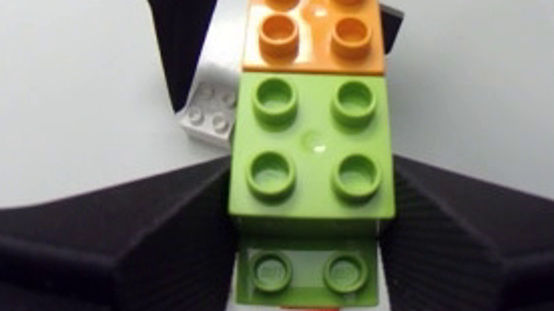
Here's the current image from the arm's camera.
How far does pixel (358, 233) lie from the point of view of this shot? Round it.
It's about 10 cm away.
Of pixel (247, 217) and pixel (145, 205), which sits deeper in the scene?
Pixel (247, 217) lies farther out.
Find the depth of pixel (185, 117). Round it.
Pixel (185, 117) sits about 27 cm away.
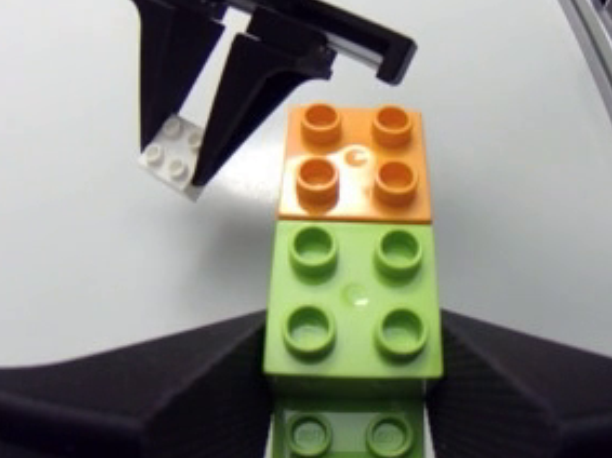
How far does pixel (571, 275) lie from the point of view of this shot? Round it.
It's about 27 cm away.
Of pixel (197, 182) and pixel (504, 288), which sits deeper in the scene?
Pixel (504, 288) lies farther out.
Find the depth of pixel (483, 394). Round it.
Pixel (483, 394) sits about 6 cm away.
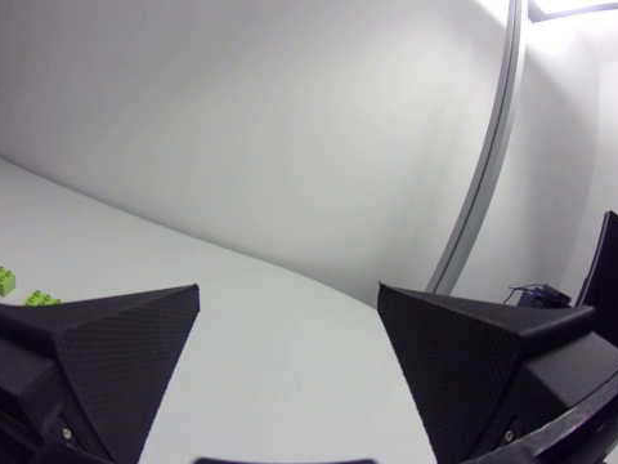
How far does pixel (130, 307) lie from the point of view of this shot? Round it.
It's about 6 cm away.
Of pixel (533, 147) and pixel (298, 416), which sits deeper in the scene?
Pixel (533, 147) lies farther out.
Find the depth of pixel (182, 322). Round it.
Pixel (182, 322) sits about 9 cm away.
